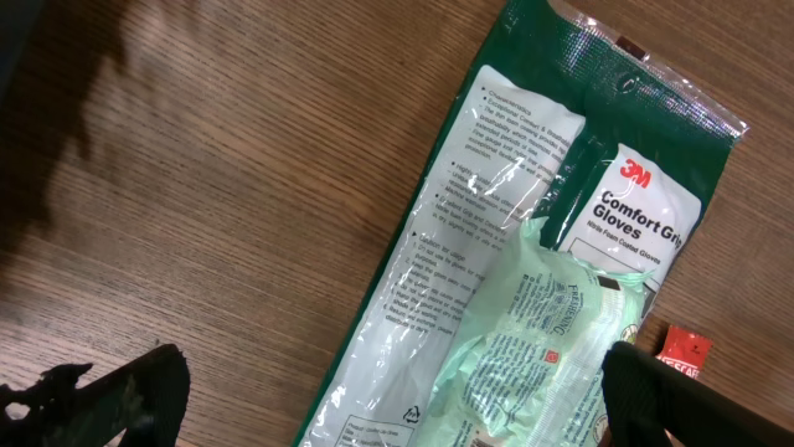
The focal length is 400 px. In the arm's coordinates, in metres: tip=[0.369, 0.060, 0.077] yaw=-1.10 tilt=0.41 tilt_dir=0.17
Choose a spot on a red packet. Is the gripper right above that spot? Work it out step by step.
Red packet: pixel (687, 347)
Spot straight below the gripper: (372, 288)
Error right in the picture ≈ 0.159 m
Error up in the picture ≈ -0.034 m
Picture right, in the arm's axes = (cos(yaw), sin(yaw)) = (cos(-1.10), sin(-1.10)) = (0.454, -0.891)
Picture up, in the arm's axes = (-sin(yaw), cos(yaw)) = (0.891, 0.454)
Move = error right × picture right + error up × picture up = 0.159 × (0.454, -0.891) + (-0.034) × (0.891, 0.454) = (0.042, -0.157) m
New position = tip + move = (0.369, 0.060) + (0.042, -0.157) = (0.411, -0.097) m
Distance to move = √(0.042² + (-0.157)²) = 0.163 m
Lined up (within 0.02 m)? 0.163 ≥ 0.02, so no
